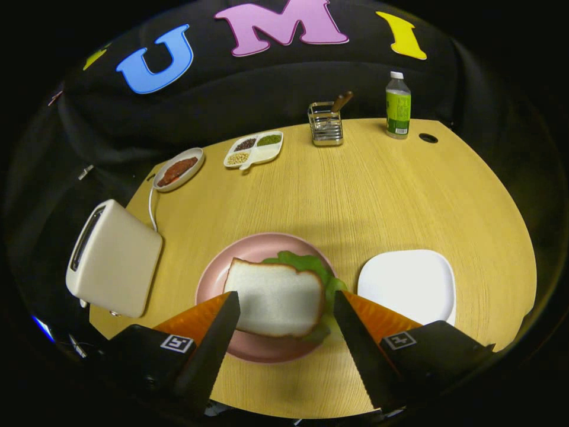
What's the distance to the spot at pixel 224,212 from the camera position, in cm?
38.5 cm
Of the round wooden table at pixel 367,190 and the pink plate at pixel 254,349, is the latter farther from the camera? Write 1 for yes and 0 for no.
0
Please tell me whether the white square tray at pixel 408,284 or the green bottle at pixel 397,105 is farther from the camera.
the green bottle
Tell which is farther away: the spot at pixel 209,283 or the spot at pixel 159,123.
the spot at pixel 159,123
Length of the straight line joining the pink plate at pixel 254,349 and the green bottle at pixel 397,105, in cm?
58.6 cm
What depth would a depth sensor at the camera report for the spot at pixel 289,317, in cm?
20.1 cm
